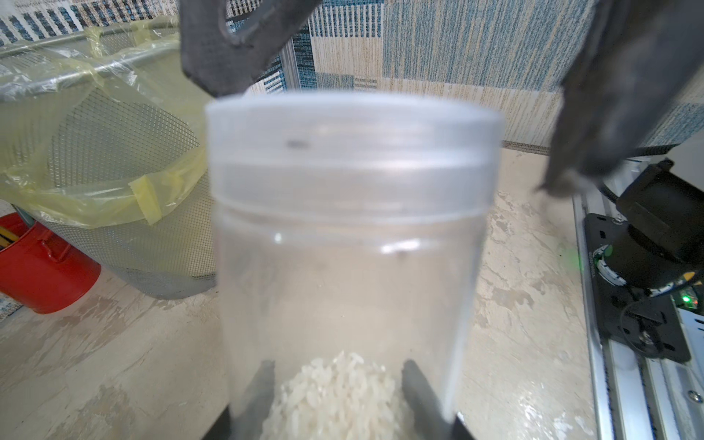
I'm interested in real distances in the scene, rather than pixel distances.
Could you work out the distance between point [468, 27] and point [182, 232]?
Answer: 61.0 cm
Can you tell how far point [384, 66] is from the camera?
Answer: 62.0 cm
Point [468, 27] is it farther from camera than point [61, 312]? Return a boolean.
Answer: true
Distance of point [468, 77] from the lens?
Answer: 54.4 cm
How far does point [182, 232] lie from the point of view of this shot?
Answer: 28.5 cm
